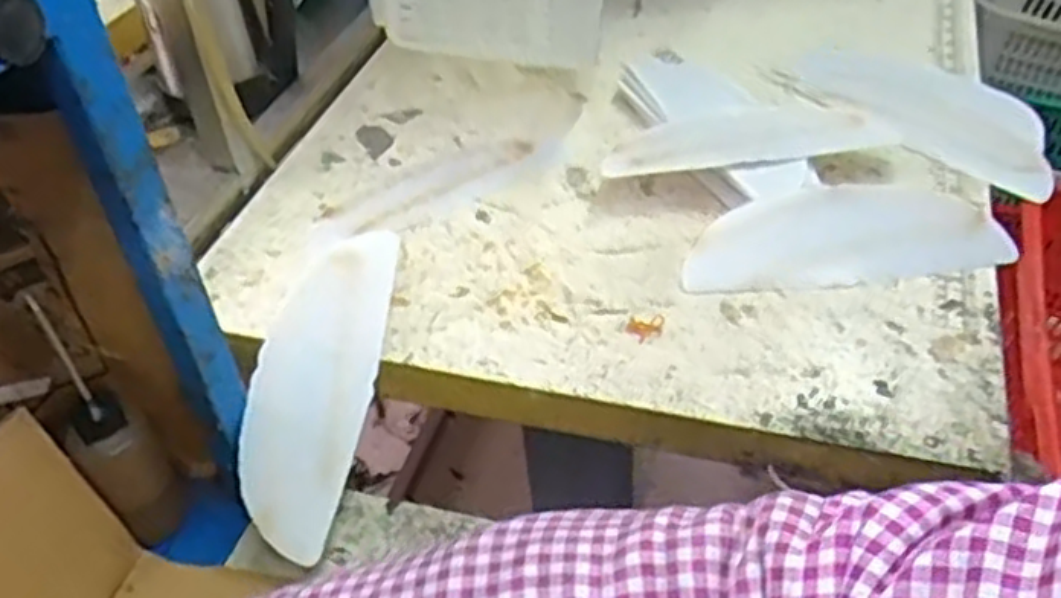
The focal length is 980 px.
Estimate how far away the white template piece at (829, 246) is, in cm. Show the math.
Edges: (683, 266), (1016, 246)
Physical size: about 22.5 cm
Apparent size = sqrt((1016 - 683)^2 + (266 - 246)^2) = 334 px
Depth = focal length * physical size / apparent size = 980 * 22.5 / 334 = 66.0 cm
